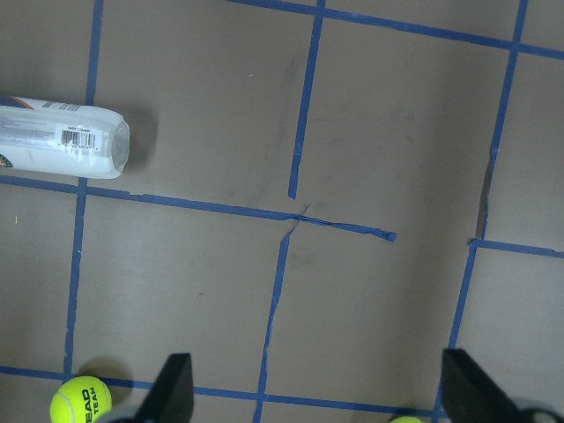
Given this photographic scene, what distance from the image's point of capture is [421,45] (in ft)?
1.54

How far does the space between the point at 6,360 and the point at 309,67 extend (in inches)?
19.96

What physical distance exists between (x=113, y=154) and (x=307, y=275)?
25.9 centimetres

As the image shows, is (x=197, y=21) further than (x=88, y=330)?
No

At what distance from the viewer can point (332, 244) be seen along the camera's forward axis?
49.9 cm

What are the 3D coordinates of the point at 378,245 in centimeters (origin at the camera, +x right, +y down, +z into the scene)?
(11.7, 4.0, 50.3)

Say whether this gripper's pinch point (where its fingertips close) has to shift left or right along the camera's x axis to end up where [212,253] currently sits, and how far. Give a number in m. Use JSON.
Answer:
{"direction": "left", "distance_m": 0.097}

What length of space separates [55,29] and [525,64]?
0.54m

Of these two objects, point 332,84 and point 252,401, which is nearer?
point 332,84

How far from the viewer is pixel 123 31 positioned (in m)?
0.45

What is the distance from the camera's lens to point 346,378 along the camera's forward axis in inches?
20.73

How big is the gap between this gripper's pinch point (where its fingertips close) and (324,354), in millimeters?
382

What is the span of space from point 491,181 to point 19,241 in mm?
567

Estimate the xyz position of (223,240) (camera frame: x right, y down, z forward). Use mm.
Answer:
(-71, 33, 491)

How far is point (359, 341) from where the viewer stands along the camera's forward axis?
520 millimetres

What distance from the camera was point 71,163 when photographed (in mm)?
405

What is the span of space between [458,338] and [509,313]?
7.4 cm

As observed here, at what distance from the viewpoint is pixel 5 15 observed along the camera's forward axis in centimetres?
44.1

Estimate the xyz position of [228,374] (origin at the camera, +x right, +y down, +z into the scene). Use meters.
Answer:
(-0.069, 0.205, 0.516)

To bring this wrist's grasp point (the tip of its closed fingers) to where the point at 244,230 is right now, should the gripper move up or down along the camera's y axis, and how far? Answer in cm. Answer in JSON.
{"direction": "up", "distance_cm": 3.7}

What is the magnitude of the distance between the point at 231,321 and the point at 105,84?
31.3 cm

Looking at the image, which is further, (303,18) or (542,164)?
(542,164)

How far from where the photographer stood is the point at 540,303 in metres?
0.53

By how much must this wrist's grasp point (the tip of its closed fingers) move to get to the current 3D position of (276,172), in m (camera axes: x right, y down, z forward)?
(-0.020, -0.106, 0.322)

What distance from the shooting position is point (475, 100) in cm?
48.4
